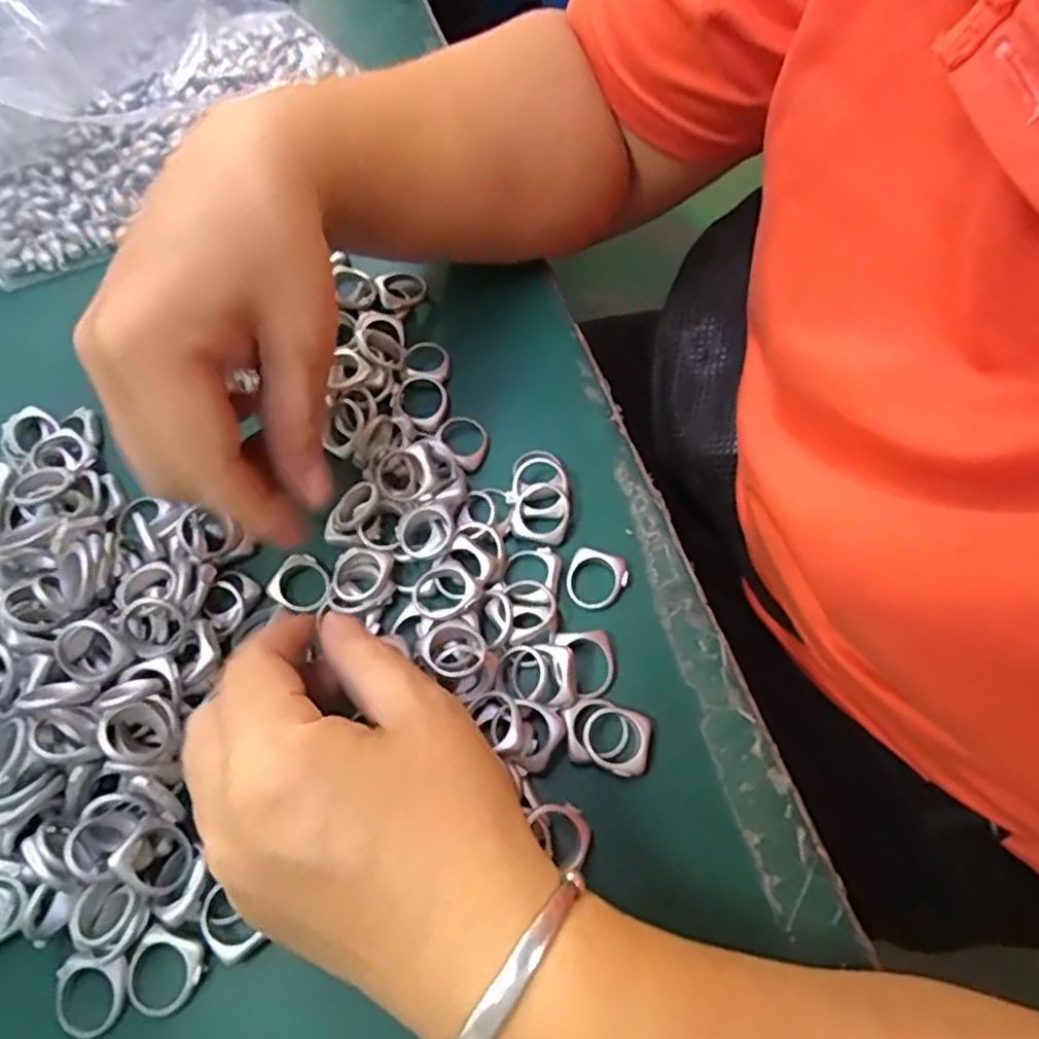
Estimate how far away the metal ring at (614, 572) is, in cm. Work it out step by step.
Edge pixels: (565, 579), (629, 579)
True span: about 2.3 cm
Span in the image = 629 - 565 = 64 px
Focal length: about 720 px
Depth = focal length * true span / span in the image = 720 * 2.3 / 64 = 25.9 cm
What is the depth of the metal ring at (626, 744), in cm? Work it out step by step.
Edge pixels: (619, 706), (619, 777)
True span: about 2.3 cm
Span in the image = 777 - 706 = 71 px
Depth = focal length * true span / span in the image = 720 * 2.3 / 71 = 23.3 cm
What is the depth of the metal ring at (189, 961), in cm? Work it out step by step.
Edge pixels: (179, 936), (146, 1016)
True span: about 2.6 cm
Span in the image = sqrt((179 - 146)^2 + (1016 - 936)^2) = 87 px
Depth = focal length * true span / span in the image = 720 * 2.6 / 87 = 21.5 cm
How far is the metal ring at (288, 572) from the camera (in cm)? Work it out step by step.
Edge pixels: (266, 586), (331, 586)
True span: about 2.4 cm
Span in the image = 331 - 266 = 65 px
Depth = focal length * true span / span in the image = 720 * 2.4 / 65 = 26.6 cm
